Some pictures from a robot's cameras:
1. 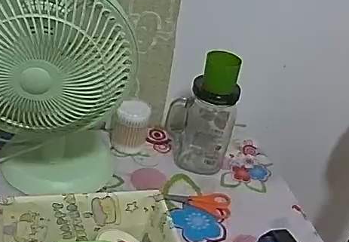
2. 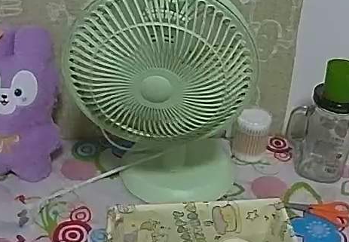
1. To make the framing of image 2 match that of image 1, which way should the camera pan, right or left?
right
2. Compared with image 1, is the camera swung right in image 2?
no
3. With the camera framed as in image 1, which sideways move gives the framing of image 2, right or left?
left
